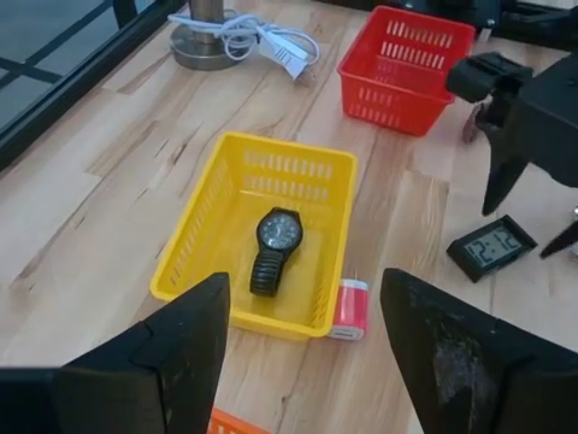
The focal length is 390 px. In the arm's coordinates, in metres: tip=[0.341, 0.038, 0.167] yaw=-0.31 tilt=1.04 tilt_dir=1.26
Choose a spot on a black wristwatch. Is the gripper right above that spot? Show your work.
Black wristwatch: pixel (275, 246)
Where the gripper would land: (289, 428)
Error right in the picture ≈ -0.009 m
Error up in the picture ≈ 0.123 m
Picture right, in the arm's axes = (cos(yaw), sin(yaw)) = (cos(-0.31), sin(-0.31)) = (0.952, -0.305)
Picture up, in the arm's axes = (-sin(yaw), cos(yaw)) = (0.305, 0.952)
Move = error right × picture right + error up × picture up = -0.009 × (0.952, -0.305) + 0.123 × (0.305, 0.952) = (0.029, 0.120) m
Goal = tip + move = (0.341, 0.038) + (0.029, 0.120) = (0.370, 0.158) m
Distance to move = √(0.029² + 0.120²) = 0.123 m
Lined up (within 0.02 m)? 0.123 ≥ 0.02, so no
